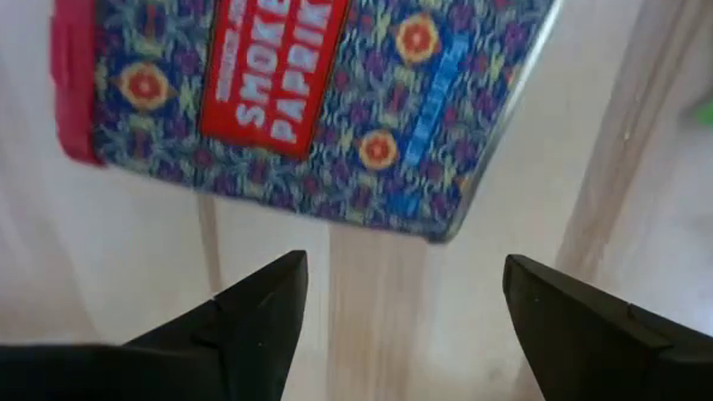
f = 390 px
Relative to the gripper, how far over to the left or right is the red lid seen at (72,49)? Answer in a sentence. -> The lateral offset of the red lid seen at (72,49) from the gripper fingertips is 60 mm to the left.
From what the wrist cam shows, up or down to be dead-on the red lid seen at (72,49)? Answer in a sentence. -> For the fingers to point right at the red lid seen at (72,49), the wrist-cam view says move up.
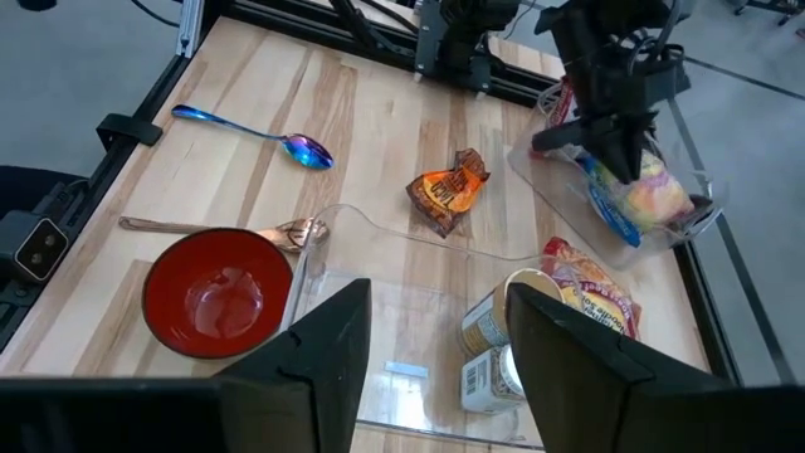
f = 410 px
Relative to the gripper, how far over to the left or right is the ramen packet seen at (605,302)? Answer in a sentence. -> The lateral offset of the ramen packet seen at (605,302) from the gripper fingertips is 218 mm to the right.
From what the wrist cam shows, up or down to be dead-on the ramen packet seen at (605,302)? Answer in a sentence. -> For the fingers to point right at the ramen packet seen at (605,302), the wrist-cam view says move down.
